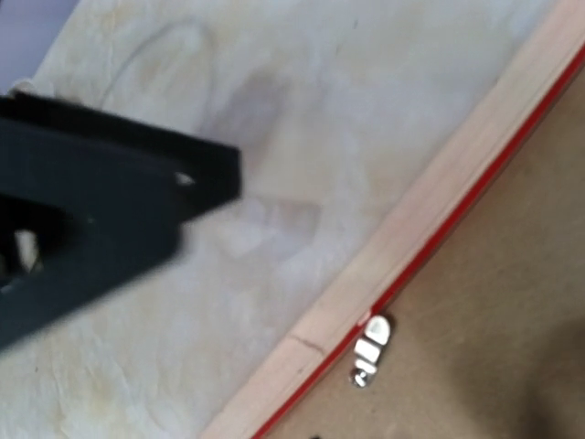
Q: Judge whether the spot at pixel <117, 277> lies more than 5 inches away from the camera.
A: nope
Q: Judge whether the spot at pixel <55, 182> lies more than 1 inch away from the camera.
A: yep
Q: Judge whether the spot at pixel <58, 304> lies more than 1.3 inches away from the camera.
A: yep
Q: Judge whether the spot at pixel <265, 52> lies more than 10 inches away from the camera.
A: nope
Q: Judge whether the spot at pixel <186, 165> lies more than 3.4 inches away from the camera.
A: yep
